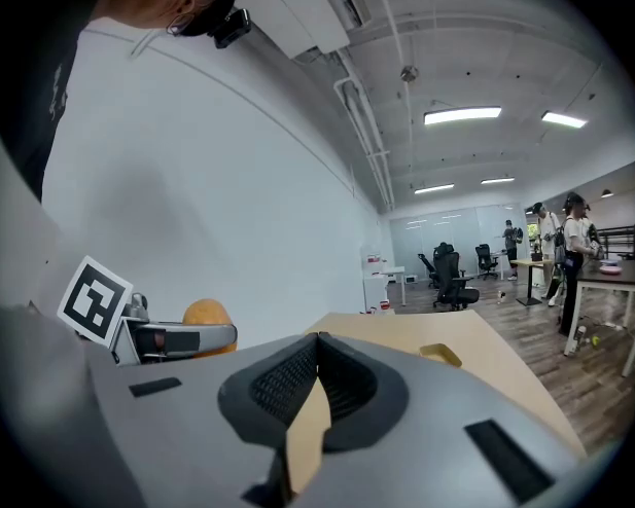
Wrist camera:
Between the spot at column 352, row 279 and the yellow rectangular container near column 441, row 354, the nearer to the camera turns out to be the yellow rectangular container near column 441, row 354.
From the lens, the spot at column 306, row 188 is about 42 inches away.
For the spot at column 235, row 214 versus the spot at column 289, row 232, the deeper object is the spot at column 289, row 232.
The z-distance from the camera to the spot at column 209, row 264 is 18 inches.
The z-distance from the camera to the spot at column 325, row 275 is 47 inches.
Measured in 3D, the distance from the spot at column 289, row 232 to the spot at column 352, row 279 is 43 inches.
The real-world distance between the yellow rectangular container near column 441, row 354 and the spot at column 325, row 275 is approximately 35 inches.
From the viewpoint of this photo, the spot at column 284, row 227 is 33 inches away.
